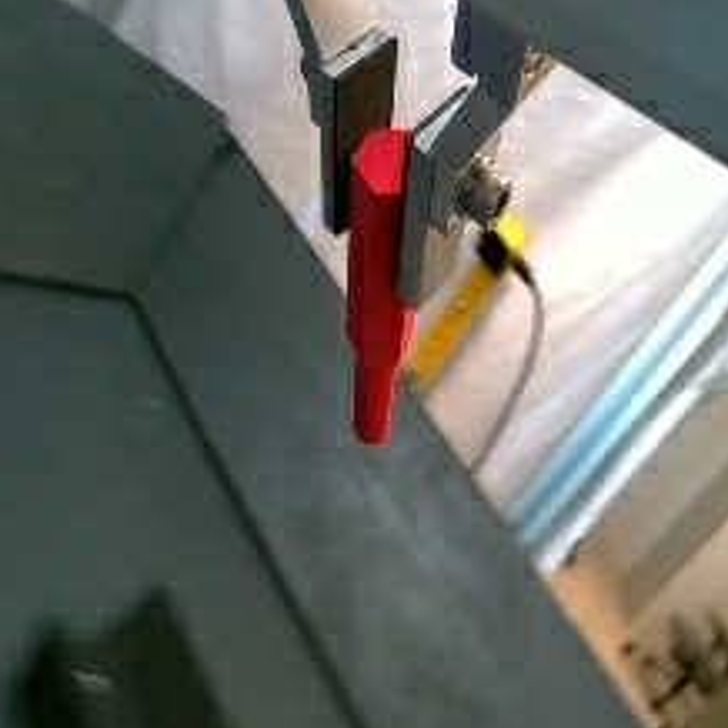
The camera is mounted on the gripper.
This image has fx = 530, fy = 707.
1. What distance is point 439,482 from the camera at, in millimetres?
Depth: 537 millimetres.
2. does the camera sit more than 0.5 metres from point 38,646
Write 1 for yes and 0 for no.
0
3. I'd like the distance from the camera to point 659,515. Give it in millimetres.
Approximately 3250 millimetres.
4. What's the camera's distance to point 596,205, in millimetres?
Looks like 550 millimetres.
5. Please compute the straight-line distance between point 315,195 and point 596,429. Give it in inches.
Estimated: 15.5 inches.
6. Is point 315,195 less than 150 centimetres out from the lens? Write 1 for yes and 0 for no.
1
